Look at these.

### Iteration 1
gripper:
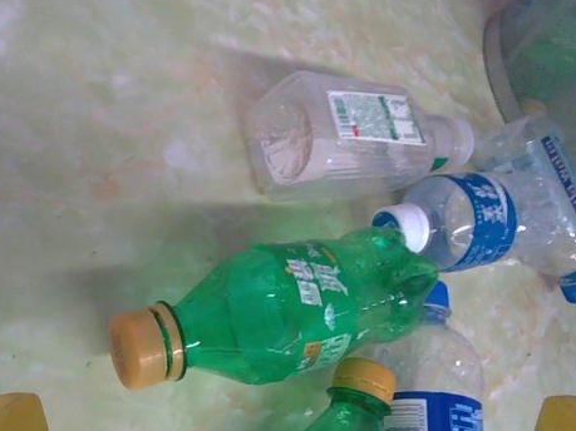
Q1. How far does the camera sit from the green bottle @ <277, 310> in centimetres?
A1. About 20.0 centimeters

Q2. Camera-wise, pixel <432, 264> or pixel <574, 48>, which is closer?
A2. Pixel <432, 264>

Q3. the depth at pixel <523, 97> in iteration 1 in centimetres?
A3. About 46.3 centimeters

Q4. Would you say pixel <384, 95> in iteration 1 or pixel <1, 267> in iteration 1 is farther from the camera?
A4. Pixel <384, 95> in iteration 1


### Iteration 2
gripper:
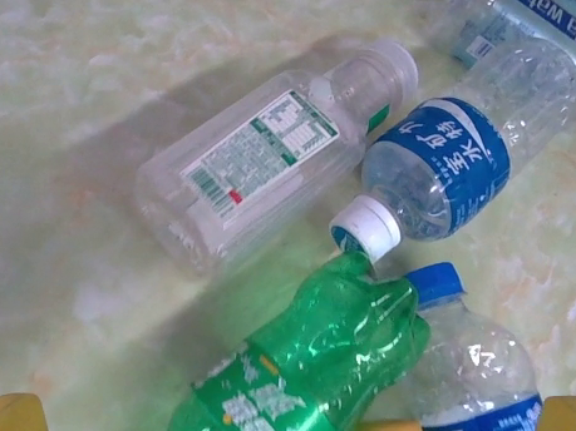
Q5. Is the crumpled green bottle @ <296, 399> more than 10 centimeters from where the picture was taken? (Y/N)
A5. Y

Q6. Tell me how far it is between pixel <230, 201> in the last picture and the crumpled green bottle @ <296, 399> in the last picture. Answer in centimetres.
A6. About 8.1 centimeters


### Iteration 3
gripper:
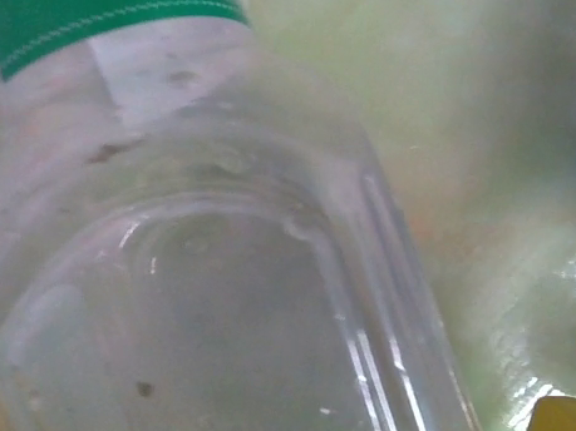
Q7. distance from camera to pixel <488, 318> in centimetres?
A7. About 10.9 centimeters

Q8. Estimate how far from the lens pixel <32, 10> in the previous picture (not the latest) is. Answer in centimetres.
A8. About 27.1 centimeters


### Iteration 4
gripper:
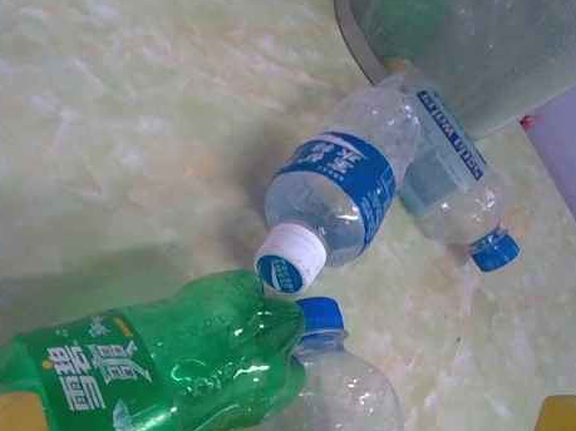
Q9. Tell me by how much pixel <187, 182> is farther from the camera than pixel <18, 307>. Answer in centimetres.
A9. About 7.8 centimeters

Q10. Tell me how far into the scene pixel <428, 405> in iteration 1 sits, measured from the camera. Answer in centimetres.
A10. About 24.1 centimeters

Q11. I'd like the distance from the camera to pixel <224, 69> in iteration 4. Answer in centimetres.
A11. About 32.8 centimeters

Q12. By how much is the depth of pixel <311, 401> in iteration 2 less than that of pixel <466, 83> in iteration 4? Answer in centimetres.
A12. 22.6 centimeters

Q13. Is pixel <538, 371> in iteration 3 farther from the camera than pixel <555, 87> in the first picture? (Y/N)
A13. N

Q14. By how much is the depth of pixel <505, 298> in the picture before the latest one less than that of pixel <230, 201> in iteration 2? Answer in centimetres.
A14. 9.0 centimeters

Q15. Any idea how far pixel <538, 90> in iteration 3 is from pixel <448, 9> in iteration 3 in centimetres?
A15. About 2.6 centimeters

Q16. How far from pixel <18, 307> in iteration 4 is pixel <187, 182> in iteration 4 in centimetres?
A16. About 10.8 centimeters

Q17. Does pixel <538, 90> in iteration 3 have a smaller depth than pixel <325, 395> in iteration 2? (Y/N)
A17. Y

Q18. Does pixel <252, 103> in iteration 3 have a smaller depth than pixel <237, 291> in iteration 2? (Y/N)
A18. Y

